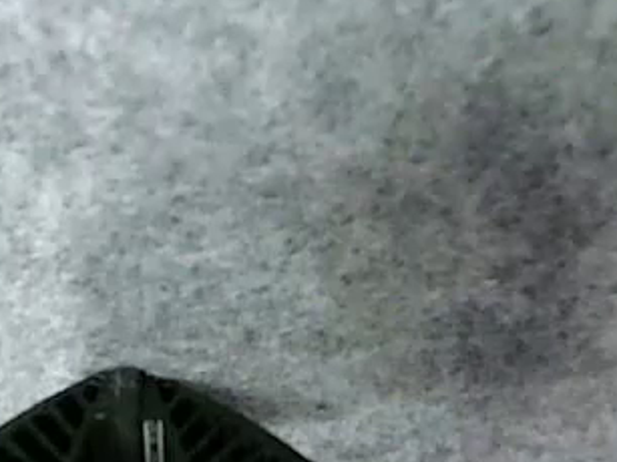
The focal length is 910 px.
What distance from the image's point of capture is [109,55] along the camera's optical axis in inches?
4.74

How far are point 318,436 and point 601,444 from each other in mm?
46

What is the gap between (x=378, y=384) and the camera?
147 millimetres

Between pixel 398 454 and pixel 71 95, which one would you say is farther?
pixel 398 454

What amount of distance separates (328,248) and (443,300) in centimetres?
2.0

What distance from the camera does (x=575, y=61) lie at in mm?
128

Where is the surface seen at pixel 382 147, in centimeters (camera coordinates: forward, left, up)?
(13.0, -1.0, 1.2)

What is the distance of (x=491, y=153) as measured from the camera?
0.13 m

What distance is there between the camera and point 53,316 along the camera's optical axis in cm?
13.7

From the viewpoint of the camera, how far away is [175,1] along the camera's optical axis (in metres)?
0.12

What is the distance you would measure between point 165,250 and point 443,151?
0.04 m

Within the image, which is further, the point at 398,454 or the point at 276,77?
the point at 398,454

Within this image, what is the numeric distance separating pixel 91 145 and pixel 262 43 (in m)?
0.03

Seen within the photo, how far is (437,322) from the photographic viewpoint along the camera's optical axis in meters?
0.14

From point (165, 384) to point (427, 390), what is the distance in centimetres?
4.2

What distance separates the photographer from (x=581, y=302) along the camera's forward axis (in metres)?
0.14

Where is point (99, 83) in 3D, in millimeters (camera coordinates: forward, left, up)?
(122, 28, 20)

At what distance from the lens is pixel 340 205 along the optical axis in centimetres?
13.4

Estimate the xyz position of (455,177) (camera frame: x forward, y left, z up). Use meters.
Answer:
(0.133, -0.020, 0.008)
